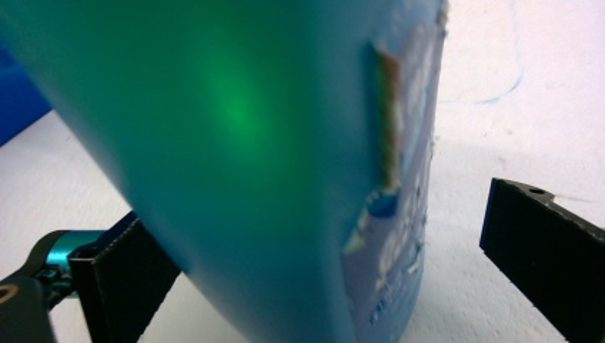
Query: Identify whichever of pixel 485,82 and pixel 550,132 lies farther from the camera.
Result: pixel 485,82
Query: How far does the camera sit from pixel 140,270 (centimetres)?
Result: 7.3 centimeters
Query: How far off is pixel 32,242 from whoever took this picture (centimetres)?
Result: 18.2 centimeters
